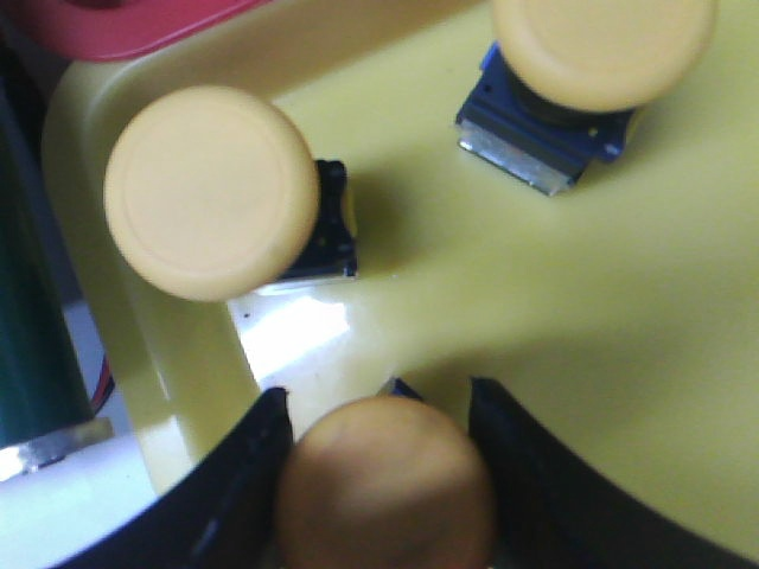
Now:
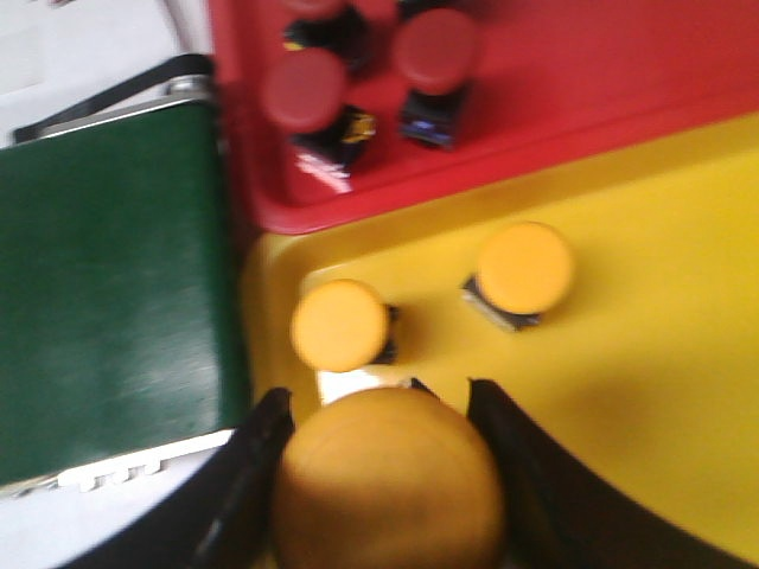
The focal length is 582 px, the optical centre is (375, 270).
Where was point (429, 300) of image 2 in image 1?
[405, 158]
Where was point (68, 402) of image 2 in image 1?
out of view
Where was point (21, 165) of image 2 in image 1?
out of view
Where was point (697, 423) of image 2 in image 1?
out of view
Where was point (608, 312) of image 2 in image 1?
[724, 133]
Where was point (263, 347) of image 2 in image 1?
[100, 277]
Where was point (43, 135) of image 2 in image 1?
out of view
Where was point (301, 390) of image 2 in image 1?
[192, 346]
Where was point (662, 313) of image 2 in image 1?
out of view
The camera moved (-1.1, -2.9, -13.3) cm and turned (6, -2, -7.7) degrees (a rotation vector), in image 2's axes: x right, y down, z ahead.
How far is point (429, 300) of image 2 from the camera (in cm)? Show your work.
In image 1: (405, 158)
Lens distortion: small
With the camera's turn undone = (405, 158) rotated by (-6, 2, 7.7) degrees = (435, 226)
Disparity in y = 226 − 300 = -74 px
Pixels from centre = 226 − 270 = -44 px
Depth = (focal length × move down − pixels from centre × move ahead) / disparity = (582 × (-2.9) − (-44) × (-13.3)) / (-74) = (-1687.8 − 585.2) / (-74) = -2273 / (-74) = 30.7 cm
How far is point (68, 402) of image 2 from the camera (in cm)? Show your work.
In image 1: out of view, so can't triangulate
Depth by eye ≈ 24.8 cm
